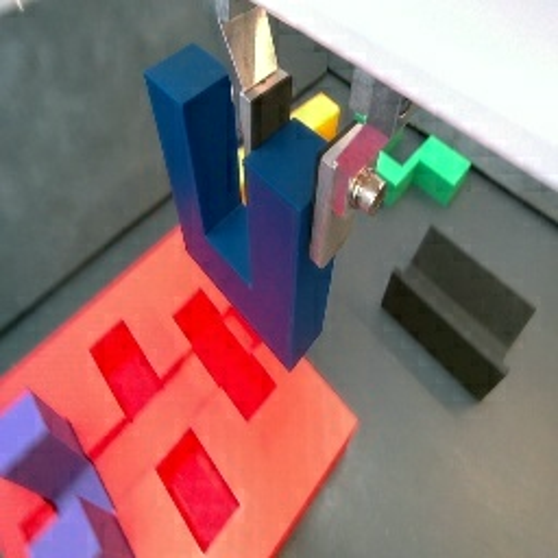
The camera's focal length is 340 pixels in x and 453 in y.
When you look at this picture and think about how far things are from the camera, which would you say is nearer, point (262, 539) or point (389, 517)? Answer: point (262, 539)
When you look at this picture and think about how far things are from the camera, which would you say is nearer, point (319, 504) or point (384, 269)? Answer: point (319, 504)
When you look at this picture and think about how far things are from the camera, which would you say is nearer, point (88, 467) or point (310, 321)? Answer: point (310, 321)
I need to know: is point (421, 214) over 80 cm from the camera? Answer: no
